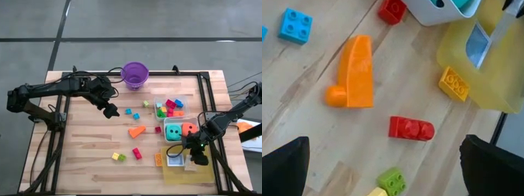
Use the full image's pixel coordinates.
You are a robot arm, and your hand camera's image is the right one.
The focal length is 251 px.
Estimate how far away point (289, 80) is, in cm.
30.6
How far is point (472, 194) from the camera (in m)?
0.093
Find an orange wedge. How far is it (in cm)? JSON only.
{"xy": [358, 73], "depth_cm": 31.9}
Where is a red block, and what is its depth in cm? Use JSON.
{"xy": [411, 128], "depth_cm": 35.7}
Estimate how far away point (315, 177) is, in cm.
32.0
